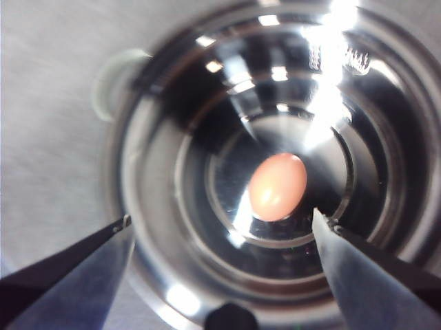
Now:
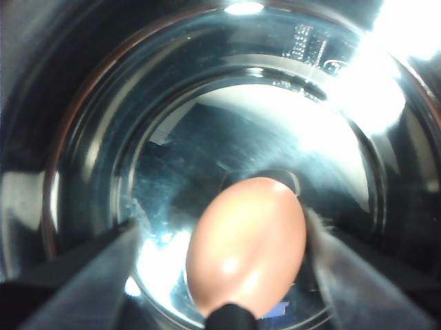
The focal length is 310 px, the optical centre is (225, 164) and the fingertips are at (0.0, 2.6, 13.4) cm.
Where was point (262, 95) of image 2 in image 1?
[285, 121]
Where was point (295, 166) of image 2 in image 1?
[302, 153]
